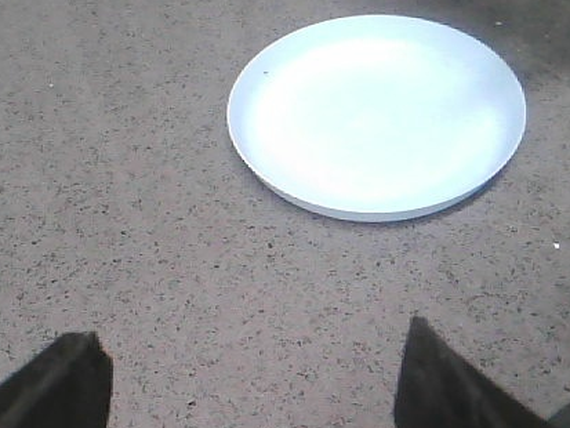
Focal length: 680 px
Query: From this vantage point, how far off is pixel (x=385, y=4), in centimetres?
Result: It's roughly 52.1 cm from the lens.
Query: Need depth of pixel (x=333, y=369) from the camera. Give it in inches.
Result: About 13.1 in.
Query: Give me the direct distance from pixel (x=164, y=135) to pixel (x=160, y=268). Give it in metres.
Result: Roughly 0.108 m.
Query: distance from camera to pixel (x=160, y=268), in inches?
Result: The depth is 14.8 in.
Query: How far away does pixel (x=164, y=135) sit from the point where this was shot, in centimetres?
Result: Roughly 44.7 cm from the viewpoint.
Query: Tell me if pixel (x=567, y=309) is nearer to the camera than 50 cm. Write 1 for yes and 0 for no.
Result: 1
